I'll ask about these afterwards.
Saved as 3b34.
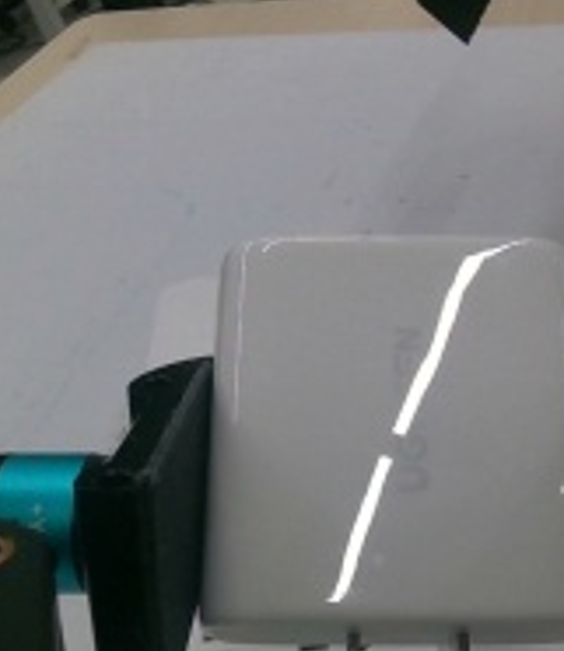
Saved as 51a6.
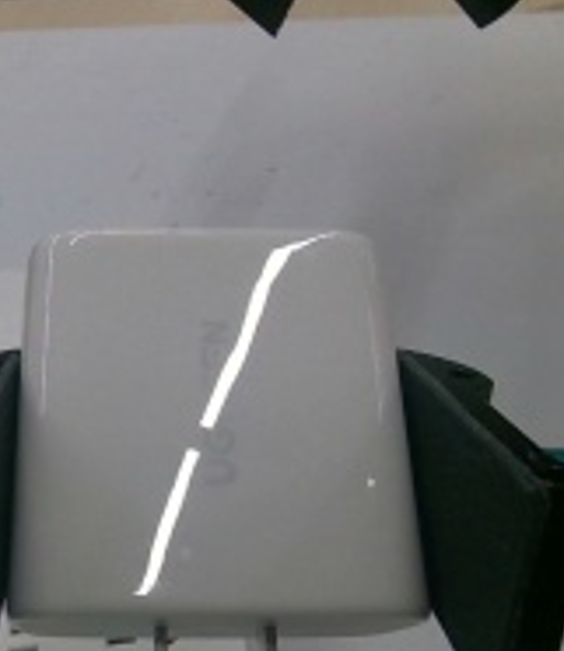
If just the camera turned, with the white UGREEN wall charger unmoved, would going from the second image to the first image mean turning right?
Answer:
no
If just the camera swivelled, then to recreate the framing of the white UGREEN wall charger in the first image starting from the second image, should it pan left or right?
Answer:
left
